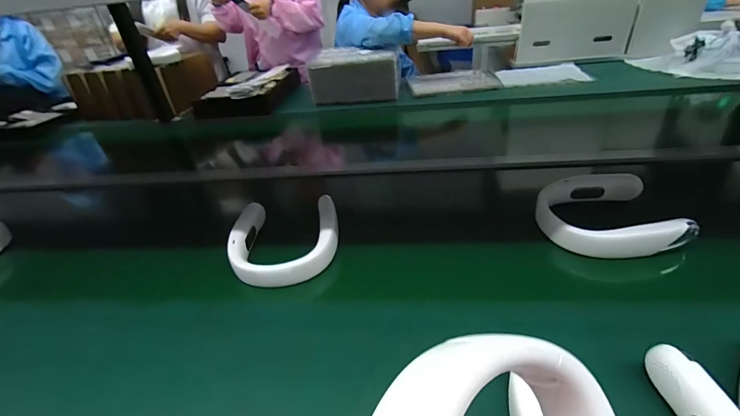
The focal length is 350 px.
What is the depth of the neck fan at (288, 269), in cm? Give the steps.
Endpoints: (227, 242), (338, 242)
Physical size ~ 19.7 cm
Size in the image = 338 - 227 = 111 px
Distance from the camera = focal length * physical size / size in the image = 350 * 19.7 / 111 = 62.1 cm
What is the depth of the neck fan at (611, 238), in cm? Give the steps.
Endpoints: (535, 221), (697, 222)
Physical size ~ 27.6 cm
Size in the image = sqrt((697 - 535)**2 + (222 - 221)**2) = 162 px
Distance from the camera = focal length * physical size / size in the image = 350 * 27.6 / 162 = 59.6 cm
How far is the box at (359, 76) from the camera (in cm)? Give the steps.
Endpoints: (308, 78), (400, 72)
Physical size ~ 35.1 cm
Size in the image = sqrt((400 - 308)**2 + (78 - 72)**2) = 92 px
Distance from the camera = focal length * physical size / size in the image = 350 * 35.1 / 92 = 133.5 cm
